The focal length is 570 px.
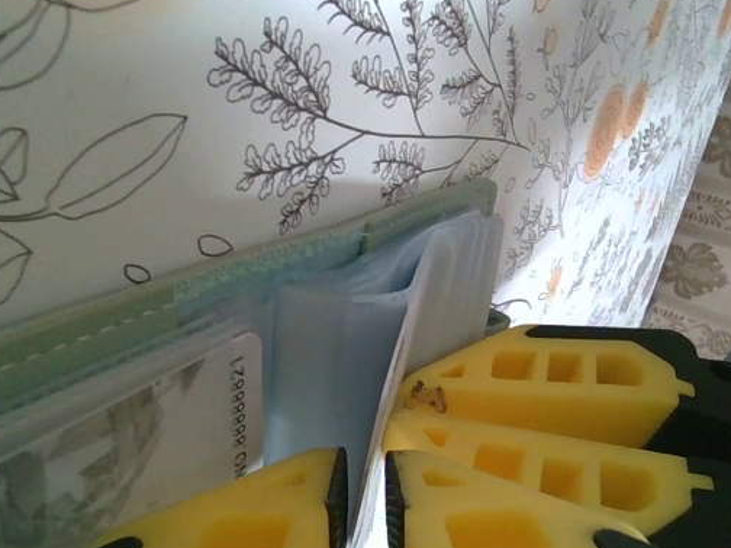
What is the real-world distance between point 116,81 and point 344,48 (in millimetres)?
41

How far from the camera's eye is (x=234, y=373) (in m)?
0.087

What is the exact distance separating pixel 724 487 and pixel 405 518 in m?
0.069

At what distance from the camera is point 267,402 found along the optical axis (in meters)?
0.101

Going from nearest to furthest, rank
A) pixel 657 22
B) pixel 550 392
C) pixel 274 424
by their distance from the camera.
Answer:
pixel 274 424 < pixel 550 392 < pixel 657 22

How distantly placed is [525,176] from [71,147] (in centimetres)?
14.4

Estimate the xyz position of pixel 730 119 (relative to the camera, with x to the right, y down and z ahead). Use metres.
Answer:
(0.355, -0.150, 0.548)

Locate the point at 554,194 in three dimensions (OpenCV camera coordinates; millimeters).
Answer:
(70, -29, 210)

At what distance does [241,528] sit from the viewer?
0.070m

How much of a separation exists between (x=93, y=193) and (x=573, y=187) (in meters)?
0.199

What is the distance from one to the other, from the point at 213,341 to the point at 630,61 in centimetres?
21.7

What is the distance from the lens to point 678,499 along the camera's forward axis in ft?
0.332

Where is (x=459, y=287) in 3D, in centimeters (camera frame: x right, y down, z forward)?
(2.3, 0.3, 13.7)

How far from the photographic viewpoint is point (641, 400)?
0.398ft

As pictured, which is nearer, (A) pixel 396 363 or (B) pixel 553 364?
(A) pixel 396 363

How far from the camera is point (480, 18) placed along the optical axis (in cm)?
12.4

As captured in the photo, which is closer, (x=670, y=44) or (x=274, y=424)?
(x=274, y=424)

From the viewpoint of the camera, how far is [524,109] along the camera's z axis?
0.525 ft

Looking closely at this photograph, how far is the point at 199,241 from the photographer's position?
0.273 feet

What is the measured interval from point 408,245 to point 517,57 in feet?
0.209

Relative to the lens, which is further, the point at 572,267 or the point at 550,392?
the point at 572,267

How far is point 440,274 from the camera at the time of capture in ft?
0.415

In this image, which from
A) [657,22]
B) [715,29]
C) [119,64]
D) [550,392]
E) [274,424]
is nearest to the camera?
[119,64]
